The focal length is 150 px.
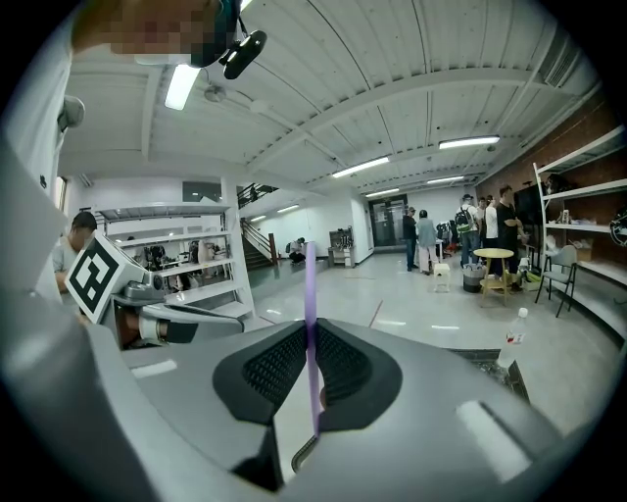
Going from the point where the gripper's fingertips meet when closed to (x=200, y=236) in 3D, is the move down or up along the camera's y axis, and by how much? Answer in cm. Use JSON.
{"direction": "up", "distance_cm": 19.8}

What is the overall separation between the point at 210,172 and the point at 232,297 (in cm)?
239.3

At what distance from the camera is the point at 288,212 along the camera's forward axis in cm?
622.7

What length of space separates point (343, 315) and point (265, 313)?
132.5 cm

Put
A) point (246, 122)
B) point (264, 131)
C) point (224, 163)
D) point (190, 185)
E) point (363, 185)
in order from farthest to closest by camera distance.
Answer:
point (190, 185) > point (363, 185) > point (224, 163) > point (264, 131) > point (246, 122)

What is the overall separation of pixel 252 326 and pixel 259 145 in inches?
117.83

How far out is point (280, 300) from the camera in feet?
9.51

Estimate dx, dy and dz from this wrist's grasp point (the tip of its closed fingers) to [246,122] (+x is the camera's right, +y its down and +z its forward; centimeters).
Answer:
(-91.8, -181.9, 150.4)

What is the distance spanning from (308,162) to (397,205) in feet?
13.53

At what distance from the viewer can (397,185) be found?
4.64 metres

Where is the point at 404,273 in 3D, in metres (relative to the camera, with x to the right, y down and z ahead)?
(2.303, 0.644, 3.326)

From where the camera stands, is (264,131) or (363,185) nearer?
(264,131)

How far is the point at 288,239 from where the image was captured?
21.024 feet

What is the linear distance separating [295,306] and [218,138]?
10.155ft

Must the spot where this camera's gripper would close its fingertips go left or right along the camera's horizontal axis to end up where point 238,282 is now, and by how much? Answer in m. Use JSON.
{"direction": "left", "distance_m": 1.274}

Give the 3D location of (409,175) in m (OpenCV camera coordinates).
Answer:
(3.298, -2.429, 4.219)

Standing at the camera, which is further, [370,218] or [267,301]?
[370,218]

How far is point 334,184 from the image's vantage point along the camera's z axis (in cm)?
479.3

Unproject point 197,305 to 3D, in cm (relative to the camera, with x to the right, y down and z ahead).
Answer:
(-202.2, 102.5, 212.7)

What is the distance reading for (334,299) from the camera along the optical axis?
2610 mm

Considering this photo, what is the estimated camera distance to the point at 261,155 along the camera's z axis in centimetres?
241.9

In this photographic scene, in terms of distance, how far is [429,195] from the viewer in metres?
4.71

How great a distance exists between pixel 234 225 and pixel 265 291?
164.6 centimetres

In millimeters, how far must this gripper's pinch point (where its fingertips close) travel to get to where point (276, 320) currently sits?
2362

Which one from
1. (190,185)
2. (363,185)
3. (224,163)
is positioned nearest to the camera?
(224,163)

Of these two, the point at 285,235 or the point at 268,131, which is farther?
the point at 285,235

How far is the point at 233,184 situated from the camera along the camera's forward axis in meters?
2.55
